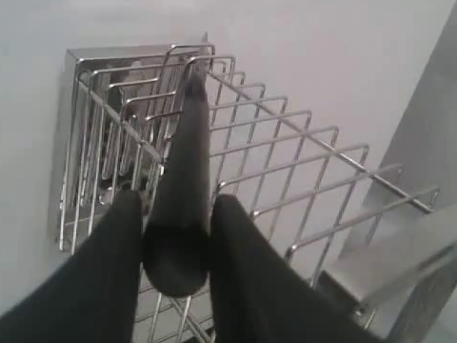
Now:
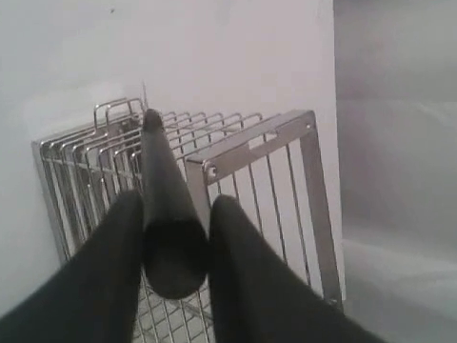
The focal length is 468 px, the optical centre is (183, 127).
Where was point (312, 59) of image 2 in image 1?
[429, 15]
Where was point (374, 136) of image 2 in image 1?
[448, 117]
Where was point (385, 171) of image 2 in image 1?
[441, 158]
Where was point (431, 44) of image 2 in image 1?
out of view
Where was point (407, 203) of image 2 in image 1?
[449, 198]
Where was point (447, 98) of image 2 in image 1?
out of view
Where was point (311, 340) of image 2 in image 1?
on the gripper
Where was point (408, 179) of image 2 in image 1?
out of view
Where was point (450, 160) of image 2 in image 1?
out of view
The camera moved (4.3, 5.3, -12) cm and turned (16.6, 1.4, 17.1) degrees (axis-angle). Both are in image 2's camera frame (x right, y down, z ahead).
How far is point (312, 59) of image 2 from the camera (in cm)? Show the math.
In image 1: (429, 15)
Lens distortion: small
Without the rotation = (429, 15) rotated by (-16.6, -1.4, -17.1) degrees = (382, 90)
Shift in x = 382 - 312 = 70 px
Pixels from centre = 382 - 183 = 199 px
Depth = (focal length × move right - pixels from centre × move ahead) / shift = (468 × 4.3 - 199 × (-12)) / 70 = (2012.4 - (-2388)) / 70 = 4400.4 / 70 = 62.9 cm
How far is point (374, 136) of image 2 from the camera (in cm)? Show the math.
In image 1: (448, 117)
Lens distortion: small
Without the rotation = (448, 117) rotated by (-16.6, -1.4, -17.1) degrees = (442, 175)
Shift in x = 442 - 374 = 68 px
Pixels from centre = 442 - 183 = 259 px
Depth = (focal length × move right - pixels from centre × move ahead) / shift = (468 × 4.3 - 259 × (-12)) / 68 = (2012.4 - (-3108)) / 68 = 5120.4 / 68 = 75.3 cm
